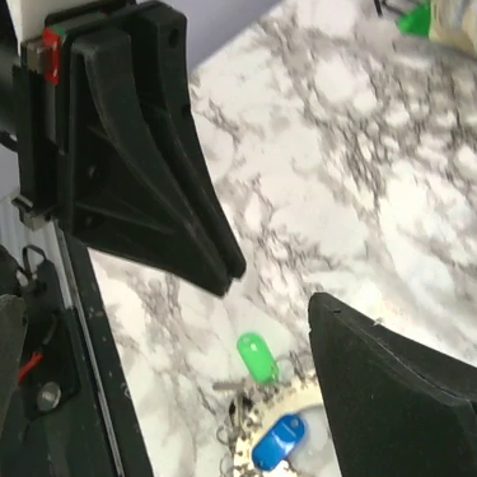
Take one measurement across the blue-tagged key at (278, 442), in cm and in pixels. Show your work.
Real span ≈ 4.9 cm
Edge pixels: (257, 467), (301, 417)
Span in pixels = √((301 − 257)² + (467 − 417)²) = 67 px
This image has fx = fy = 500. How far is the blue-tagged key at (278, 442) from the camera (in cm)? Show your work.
Distance from the camera = focal length × real span / span in pixels = 500 × 4.9 / 67 = 36.6 cm
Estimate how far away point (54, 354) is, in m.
0.54
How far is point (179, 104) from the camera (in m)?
0.22
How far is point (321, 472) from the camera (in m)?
0.36
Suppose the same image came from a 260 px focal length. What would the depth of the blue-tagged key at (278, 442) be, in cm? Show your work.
Distance from the camera = focal length × real span / span in pixels = 260 × 4.9 / 67 = 19.0 cm
